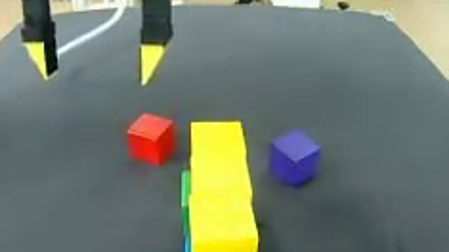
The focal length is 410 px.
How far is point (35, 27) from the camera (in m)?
0.31
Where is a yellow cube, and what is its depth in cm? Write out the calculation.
Location: (220, 222)
Opposite edges: (192, 236), (256, 236)
Size in the image = 256 - 192 = 64 px
Actual size ~ 2.9 cm
Depth = focal length * actual size / size in the image = 410 * 2.9 / 64 = 18.6 cm
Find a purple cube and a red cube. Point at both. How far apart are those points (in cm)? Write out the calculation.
Purple cube: pixel (293, 151), depth ~ 32.0 cm
Red cube: pixel (153, 132), depth ~ 34.1 cm
Gap across the image ~ 11.6 cm
Depth gap = 34.1 - 32.0 = 2.1 cm
Distance = sqrt(gap across the image**2 + depth gap**2) = sqrt(11.6**2 + 2.1**2) = 11.8 cm
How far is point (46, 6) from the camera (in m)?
0.30
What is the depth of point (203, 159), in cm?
22.0
